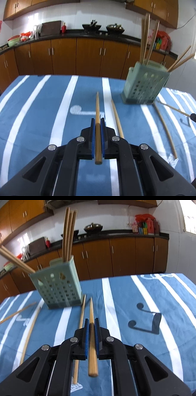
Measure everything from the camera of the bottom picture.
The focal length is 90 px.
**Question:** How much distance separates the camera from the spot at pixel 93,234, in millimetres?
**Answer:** approximately 1257mm

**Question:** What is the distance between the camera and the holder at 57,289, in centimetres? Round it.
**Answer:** approximately 24cm

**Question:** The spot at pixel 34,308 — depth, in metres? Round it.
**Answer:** approximately 0.30m

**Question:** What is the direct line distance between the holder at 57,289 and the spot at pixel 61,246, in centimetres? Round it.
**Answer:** approximately 118cm

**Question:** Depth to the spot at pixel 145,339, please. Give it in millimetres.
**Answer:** approximately 172mm

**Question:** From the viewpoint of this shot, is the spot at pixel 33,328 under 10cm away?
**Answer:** no

